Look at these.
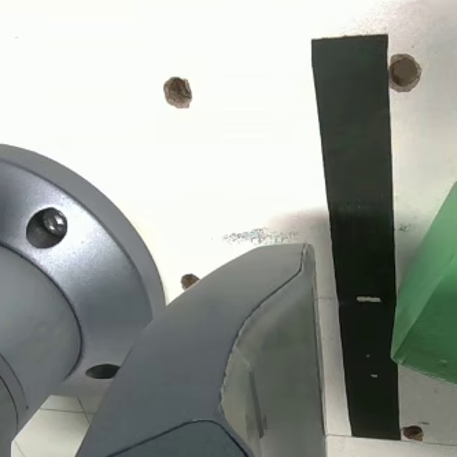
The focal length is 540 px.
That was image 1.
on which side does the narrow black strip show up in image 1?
right
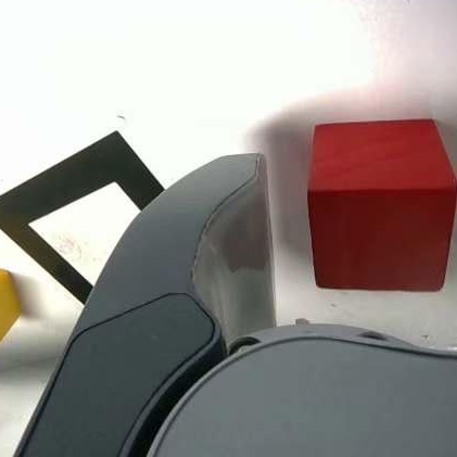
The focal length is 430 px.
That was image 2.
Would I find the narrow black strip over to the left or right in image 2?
left
